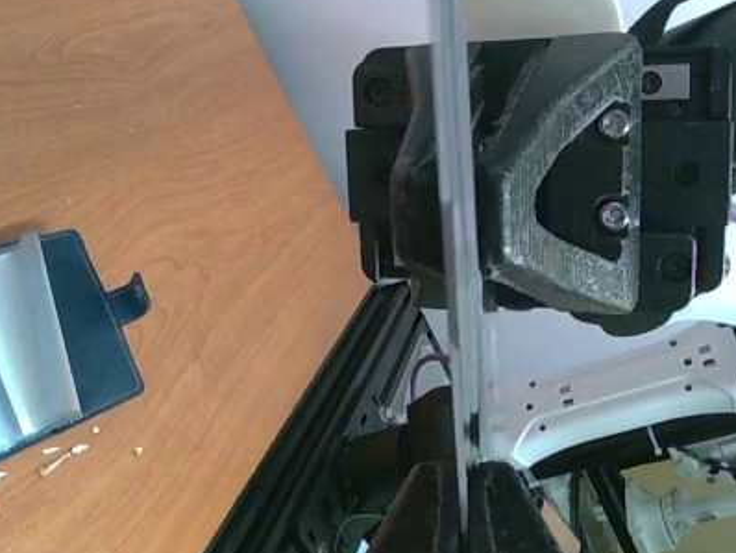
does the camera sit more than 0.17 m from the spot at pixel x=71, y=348 Yep
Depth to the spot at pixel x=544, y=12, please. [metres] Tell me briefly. Looking through the camera, the spot at pixel x=544, y=12 is about 0.181 m away.
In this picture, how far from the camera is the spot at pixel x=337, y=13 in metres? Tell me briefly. From the lens, the spot at pixel x=337, y=13 is about 0.798 m away.
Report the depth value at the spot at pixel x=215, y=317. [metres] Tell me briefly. The estimated depth of the spot at pixel x=215, y=317 from the camera is 0.562 m.
